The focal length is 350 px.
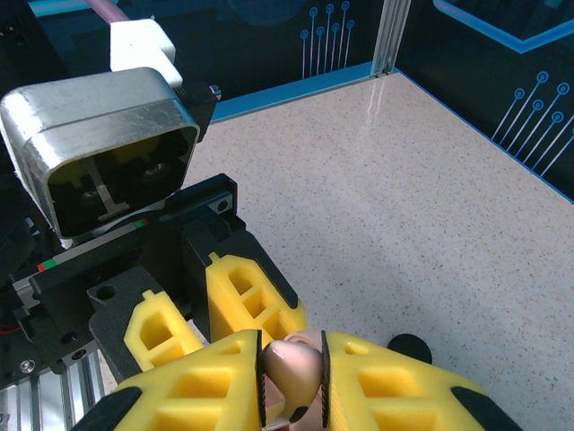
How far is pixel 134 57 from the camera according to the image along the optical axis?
112mm

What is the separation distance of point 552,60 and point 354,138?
31.8 cm

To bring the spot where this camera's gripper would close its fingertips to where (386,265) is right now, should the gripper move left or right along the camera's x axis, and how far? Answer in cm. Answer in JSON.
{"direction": "right", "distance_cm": 13.1}

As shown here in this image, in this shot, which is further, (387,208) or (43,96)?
(387,208)

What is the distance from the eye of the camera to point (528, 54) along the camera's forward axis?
558 millimetres

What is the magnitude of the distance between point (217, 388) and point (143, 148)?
2.47 inches

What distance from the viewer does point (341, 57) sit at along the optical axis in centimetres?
79.4

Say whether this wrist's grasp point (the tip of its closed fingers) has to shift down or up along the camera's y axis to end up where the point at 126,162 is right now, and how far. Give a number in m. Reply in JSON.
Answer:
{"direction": "up", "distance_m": 0.050}

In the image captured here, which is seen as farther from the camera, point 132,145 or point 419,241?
point 419,241

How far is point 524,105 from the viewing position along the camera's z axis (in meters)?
0.592

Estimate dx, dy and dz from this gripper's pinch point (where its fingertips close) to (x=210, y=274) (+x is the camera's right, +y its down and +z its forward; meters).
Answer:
(-0.031, -0.013, 0.042)

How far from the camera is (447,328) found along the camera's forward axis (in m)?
0.422

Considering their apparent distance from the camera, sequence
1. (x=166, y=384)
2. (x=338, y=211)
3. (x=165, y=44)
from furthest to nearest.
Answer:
(x=338, y=211), (x=165, y=44), (x=166, y=384)

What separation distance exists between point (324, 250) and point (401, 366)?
422mm

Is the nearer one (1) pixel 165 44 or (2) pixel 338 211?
(1) pixel 165 44

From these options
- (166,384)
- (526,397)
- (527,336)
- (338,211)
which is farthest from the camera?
(338,211)

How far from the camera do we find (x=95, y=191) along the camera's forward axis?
0.314 ft

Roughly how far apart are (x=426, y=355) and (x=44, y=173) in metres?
0.403

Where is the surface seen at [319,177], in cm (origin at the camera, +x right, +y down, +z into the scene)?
(5.2, -6.9, 57.9)

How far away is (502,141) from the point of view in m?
0.649

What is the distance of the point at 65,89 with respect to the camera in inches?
3.30

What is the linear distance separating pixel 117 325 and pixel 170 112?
72 millimetres

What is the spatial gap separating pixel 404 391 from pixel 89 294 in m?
0.107

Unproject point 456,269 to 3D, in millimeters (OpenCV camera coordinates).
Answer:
(227, 69, 473)

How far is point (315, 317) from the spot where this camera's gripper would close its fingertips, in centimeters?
34.7

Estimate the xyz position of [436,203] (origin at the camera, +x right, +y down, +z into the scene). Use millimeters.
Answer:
(231, -25, 547)

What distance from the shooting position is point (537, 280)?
46.4cm
